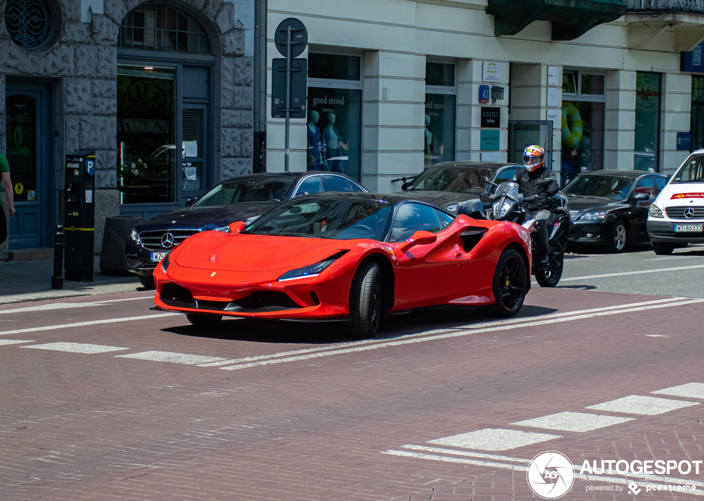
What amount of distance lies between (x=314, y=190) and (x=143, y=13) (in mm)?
6421

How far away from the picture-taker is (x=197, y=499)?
4.66m

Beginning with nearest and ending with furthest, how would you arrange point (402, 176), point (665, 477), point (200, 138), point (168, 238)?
point (665, 477) → point (168, 238) → point (200, 138) → point (402, 176)

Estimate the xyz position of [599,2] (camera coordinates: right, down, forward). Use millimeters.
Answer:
(6181, -6185, 26734)

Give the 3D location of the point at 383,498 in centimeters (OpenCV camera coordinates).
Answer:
(14, 109, 470)

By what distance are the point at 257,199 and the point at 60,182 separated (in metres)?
4.78

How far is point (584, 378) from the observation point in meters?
7.63

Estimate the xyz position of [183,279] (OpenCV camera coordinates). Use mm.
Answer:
(-1400, 239, 8898)

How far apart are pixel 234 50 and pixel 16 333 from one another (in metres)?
11.6

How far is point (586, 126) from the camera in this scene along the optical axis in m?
29.8

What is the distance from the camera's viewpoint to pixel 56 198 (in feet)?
57.5

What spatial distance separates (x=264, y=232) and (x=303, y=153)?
1255 centimetres

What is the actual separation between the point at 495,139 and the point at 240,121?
8177 millimetres

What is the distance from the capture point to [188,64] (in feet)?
65.2

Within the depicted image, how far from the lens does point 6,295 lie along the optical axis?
494 inches

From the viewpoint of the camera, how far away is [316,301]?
860 centimetres

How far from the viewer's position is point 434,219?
10.2m

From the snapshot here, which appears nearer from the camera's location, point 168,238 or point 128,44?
point 168,238

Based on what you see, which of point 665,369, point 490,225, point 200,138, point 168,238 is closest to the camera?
point 665,369

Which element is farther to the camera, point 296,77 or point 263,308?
point 296,77

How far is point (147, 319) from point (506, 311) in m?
3.56

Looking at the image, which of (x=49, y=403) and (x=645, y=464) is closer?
(x=645, y=464)

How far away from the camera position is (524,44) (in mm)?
26453
